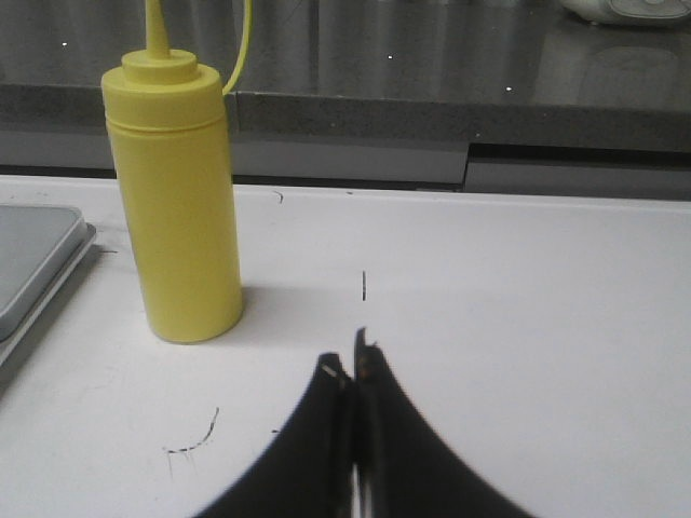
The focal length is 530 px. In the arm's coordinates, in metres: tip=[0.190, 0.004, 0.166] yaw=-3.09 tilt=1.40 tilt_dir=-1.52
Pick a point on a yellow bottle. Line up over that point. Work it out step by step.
Yellow bottle: at (166, 123)
Going straight down, the gripper lands: below the image
Gap right in the image ≈ -0.091 m
Gap up in the image ≈ 0.177 m
Image right, in the arm's axes = (cos(yaw), sin(yaw)) = (cos(-3.09), sin(-3.09)) = (-0.999, -0.052)
Image up, in the arm's axes = (-sin(yaw), cos(yaw)) = (0.052, -0.999)
Move = gap right × image right + gap up × image up = -0.091 × (-0.999, -0.052) + 0.177 × (0.052, -0.999) = (0.100, -0.172) m
Target = tip + move = (0.190, 0.004) + (0.100, -0.172) = (0.290, -0.168) m
Length of the move = √(0.100² + (-0.172)²) = 0.199 m
Lined up before the move (within 0.02 m)? 0.199 ≥ 0.02, so no
